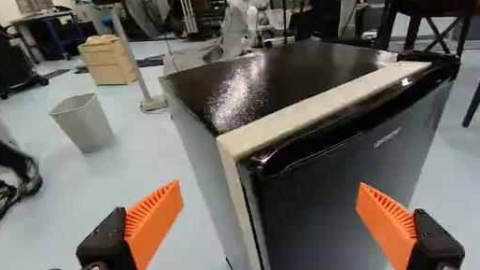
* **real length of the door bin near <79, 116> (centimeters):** 41.2
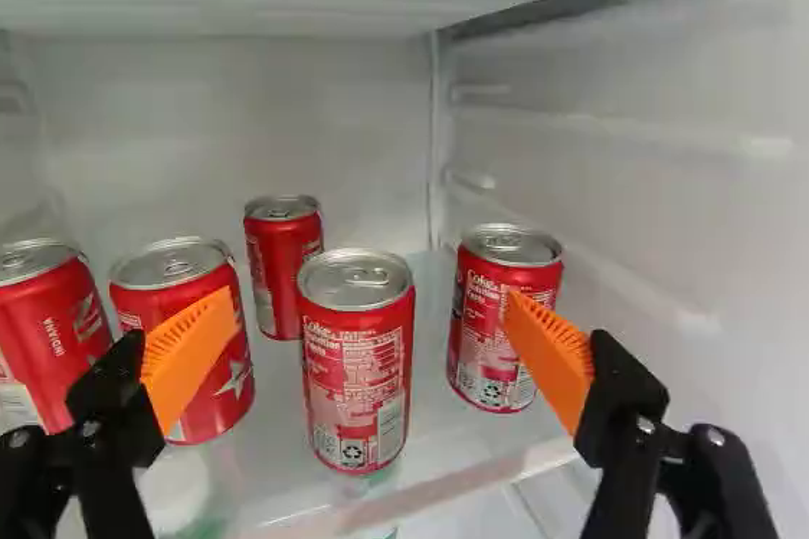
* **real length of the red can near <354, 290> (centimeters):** 11.1
